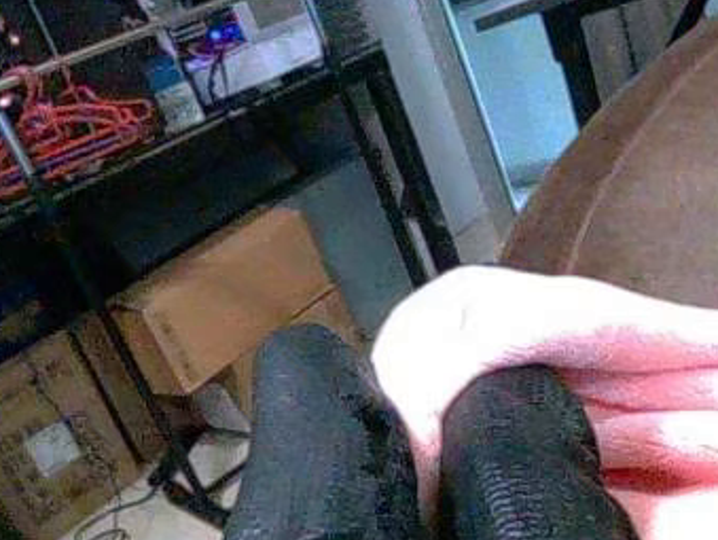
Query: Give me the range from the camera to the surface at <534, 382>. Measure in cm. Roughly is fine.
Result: approximately 8 centimeters
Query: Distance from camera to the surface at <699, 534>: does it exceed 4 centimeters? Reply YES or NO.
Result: YES
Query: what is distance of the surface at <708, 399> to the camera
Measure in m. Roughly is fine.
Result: approximately 0.09 meters
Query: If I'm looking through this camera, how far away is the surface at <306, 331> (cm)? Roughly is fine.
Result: approximately 9 centimeters
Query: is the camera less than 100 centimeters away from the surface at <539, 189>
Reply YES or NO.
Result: YES
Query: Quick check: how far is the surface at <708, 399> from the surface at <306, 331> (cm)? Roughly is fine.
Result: approximately 4 centimeters
